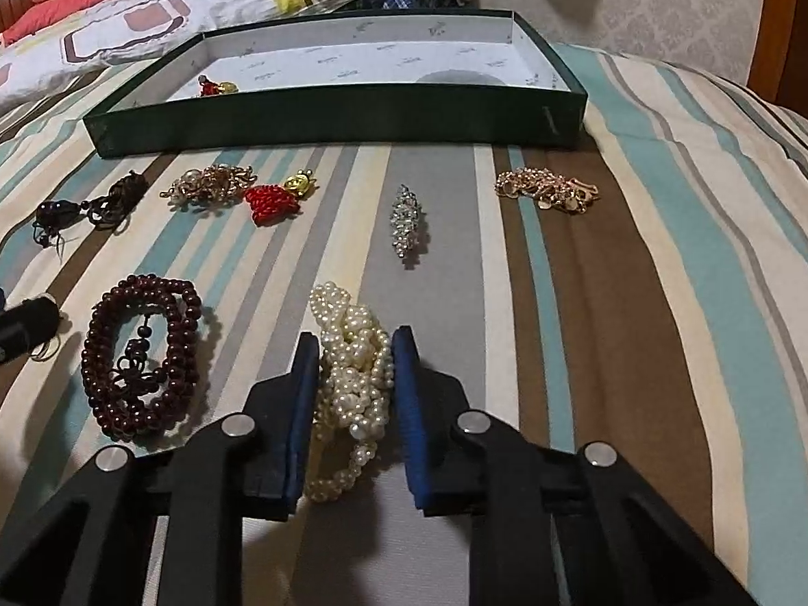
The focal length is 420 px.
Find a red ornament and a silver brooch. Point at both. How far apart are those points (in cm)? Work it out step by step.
Red ornament: at (268, 200), depth ≈ 19.0 cm
Silver brooch: at (406, 215), depth ≈ 17.9 cm
Offset across the image ≈ 6.2 cm
Depth offset = 19.0 - 17.9 = 1.1 cm
Distance = √(offset across the image² + depth offset²) = √(6.2² + 1.1²) = 6.3 cm
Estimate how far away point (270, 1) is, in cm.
71.4
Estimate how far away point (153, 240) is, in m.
0.190
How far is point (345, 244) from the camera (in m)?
0.175
